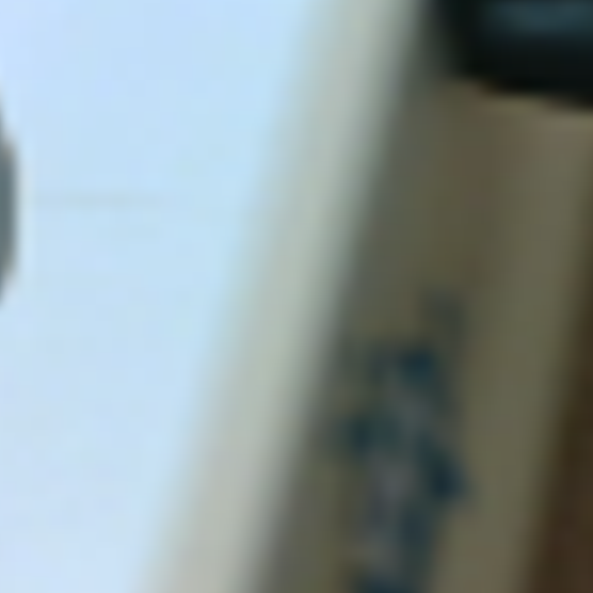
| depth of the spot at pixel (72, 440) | 0.36 metres |
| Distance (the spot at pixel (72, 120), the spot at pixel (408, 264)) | 0.12 metres |
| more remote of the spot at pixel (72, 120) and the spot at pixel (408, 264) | the spot at pixel (72, 120) |
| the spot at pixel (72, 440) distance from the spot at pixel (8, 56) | 0.11 metres |
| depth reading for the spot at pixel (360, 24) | 0.30 metres |
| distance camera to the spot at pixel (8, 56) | 0.43 metres |
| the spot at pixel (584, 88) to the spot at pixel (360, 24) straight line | 0.05 metres |
